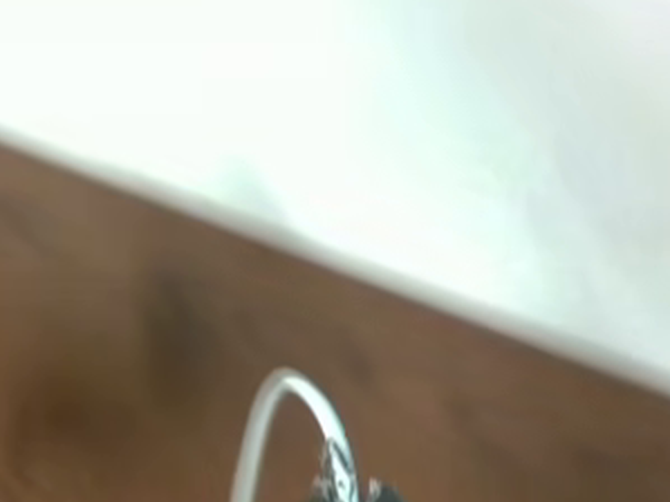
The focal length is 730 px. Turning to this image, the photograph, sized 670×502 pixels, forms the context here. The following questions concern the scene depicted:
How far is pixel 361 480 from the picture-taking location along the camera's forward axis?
0.524 m

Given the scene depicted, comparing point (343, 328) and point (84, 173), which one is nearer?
point (343, 328)

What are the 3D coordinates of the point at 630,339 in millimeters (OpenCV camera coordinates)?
(245, 73, 595)

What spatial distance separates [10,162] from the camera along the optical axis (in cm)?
81.9

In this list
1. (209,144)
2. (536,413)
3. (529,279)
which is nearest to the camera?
(536,413)

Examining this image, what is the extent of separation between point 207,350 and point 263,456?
11.8 cm

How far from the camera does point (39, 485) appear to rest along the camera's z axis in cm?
51.4

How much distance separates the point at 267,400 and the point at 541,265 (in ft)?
0.816

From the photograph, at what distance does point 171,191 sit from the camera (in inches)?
30.44

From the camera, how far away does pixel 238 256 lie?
0.709 m

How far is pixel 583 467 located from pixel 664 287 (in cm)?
15.0

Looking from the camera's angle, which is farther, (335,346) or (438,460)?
(335,346)

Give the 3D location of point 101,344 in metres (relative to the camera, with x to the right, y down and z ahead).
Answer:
(-0.199, 0.080, 0.618)

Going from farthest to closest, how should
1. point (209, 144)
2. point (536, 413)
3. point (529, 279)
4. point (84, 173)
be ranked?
point (84, 173) → point (209, 144) → point (529, 279) → point (536, 413)

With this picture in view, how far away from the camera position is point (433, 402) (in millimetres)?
580

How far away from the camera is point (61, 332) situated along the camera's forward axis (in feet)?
2.053

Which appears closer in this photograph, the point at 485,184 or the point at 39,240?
the point at 485,184

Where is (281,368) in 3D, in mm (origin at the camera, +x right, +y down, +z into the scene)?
(-45, 99, 603)

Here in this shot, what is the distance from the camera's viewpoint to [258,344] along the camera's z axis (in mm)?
622

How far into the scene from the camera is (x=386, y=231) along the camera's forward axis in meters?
0.659

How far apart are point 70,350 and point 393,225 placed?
11.73 inches

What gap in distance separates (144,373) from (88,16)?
337 mm

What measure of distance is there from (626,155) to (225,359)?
0.349m
